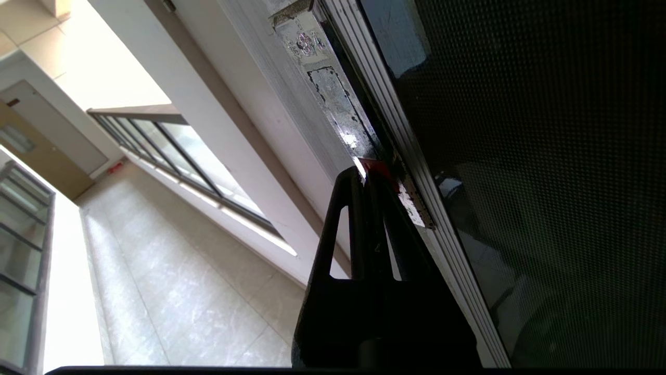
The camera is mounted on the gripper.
Q1. How far away from the viewer does pixel column 169, row 27 sit? Reply in plain English.
A1. Looking through the camera, pixel column 169, row 27 is about 0.689 metres away.

Q2. How far away from the viewer does pixel column 259, row 146 sit? Reply in plain English.
A2. Looking through the camera, pixel column 259, row 146 is about 0.829 metres away.

Q3. How far away from the viewer does pixel column 250, row 290 sit? Reply in plain English.
A3. Looking through the camera, pixel column 250, row 290 is about 2.176 metres away.

Q4. How far away from the viewer does pixel column 315, row 182 sit? Reply in plain English.
A4. Looking through the camera, pixel column 315, row 182 is about 0.809 metres away.

